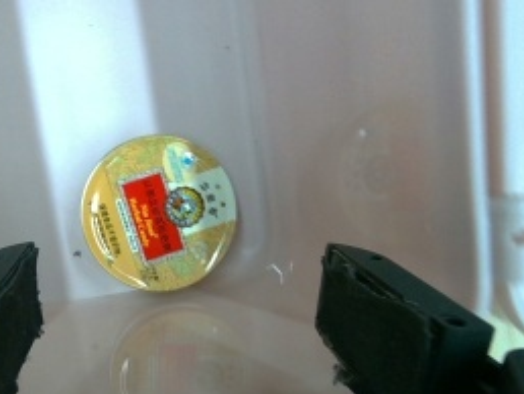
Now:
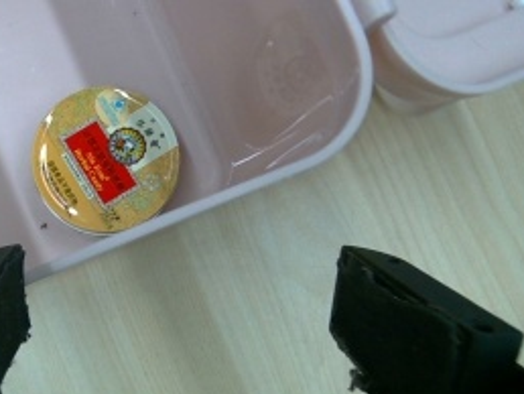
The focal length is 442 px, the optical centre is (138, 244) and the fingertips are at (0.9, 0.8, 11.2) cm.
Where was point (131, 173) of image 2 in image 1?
[181, 236]
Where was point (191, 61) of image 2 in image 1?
[272, 123]
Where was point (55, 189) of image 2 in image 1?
[101, 235]
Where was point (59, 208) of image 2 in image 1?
[101, 253]
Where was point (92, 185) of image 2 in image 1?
[139, 239]
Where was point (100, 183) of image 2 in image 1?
[147, 239]
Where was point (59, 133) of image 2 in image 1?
[119, 176]
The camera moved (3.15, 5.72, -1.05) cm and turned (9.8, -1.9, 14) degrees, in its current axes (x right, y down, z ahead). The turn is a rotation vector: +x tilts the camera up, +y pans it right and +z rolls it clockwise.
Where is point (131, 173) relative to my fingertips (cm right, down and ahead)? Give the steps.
Match in image 1: (181, 236)
Lens distortion: small
Without the rotation = (181, 236) rotated by (-9.8, 1.9, -14) degrees = (202, 299)
Parallax in y = 299 - 173 = 126 px
Pixels from centre = 299 - 244 = 55 px
Depth = (focal length * move down - pixels from centre * move ahead) / parallax = (442 * 5.72 - 55 * (-1.05)) / 126 = (2528.24 - (-57.75)) / 126 = 2585.99 / 126 = 20.5 cm
Right of the camera = (x - centre x) * depth / focal length = (131 - 138) * 20.5 / 442 = -0.3 cm
Down from the camera = (y - centre y) * depth / focal length = (173 - 244) * 20.5 / 442 = -3.3 cm
Offset = (right, down, depth) - fingertips = (-0.3, -3.3, 20.5) - (0.9, 0.8, 11.2) = (-1.2, -4.1, 9.3) cm
Between the fingers? no
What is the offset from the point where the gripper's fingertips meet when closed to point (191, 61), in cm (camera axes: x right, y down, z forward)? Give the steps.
Match in image 1: (272, 123)
Lens distortion: small
Without the rotation = (272, 123) rotated by (-9.8, 1.9, -14) degrees = (259, 171)
Parallax in y = 171 - 61 = 110 px
Pixels from centre = 171 - 244 = -73 px
Depth = (focal length * move down - pixels from centre * move ahead) / parallax = (442 * 5.72 - (-73) * (-1.05)) / 110 = (2528.24 - 76.65) / 110 = 2451.59 / 110 = 22.3 cm
Right of the camera = (x - centre x) * depth / focal length = (191 - 138) * 22.3 / 442 = 2.7 cm
Down from the camera = (y - centre y) * depth / focal length = (61 - 244) * 22.3 / 442 = -9.2 cm
Offset = (right, down, depth) - fingertips = (2.7, -9.2, 22.3) - (0.9, 0.8, 11.2) = (1.8, -10.0, 11.1) cm
Between the fingers? no
